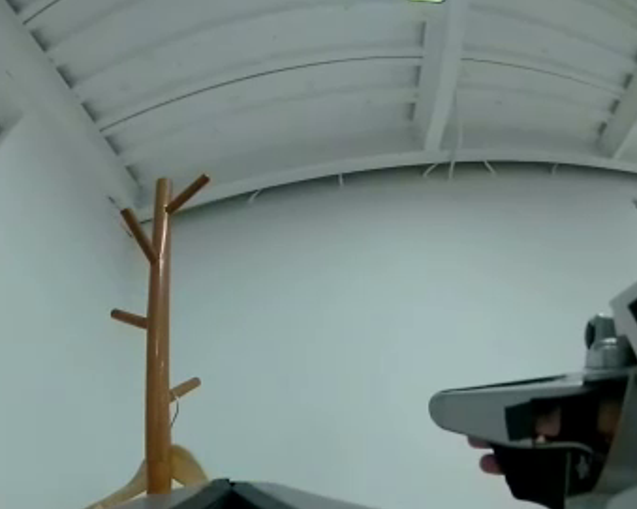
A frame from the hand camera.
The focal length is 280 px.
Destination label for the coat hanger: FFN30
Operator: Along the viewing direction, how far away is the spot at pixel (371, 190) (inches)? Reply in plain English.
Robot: 75.8 in.
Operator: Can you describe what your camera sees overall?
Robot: I'm looking up at the corner of a room with pale walls and a white beamed ceiling. A brown wooden coat rack with several pegs stands on the left, with a wooden hanger on it. Grey and black gripper parts show along the bottom and right edges, with some fingertips visible at the right.
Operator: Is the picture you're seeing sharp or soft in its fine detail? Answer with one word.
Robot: Soft
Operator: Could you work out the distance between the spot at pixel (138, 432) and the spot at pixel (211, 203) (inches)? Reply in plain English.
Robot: It comes to 60.4 in.
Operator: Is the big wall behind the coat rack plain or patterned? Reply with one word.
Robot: Plain
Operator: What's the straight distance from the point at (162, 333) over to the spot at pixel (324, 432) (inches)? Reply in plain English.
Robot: I get 41.6 in.
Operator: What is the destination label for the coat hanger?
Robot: The coat hanger's destination label is FFN30.
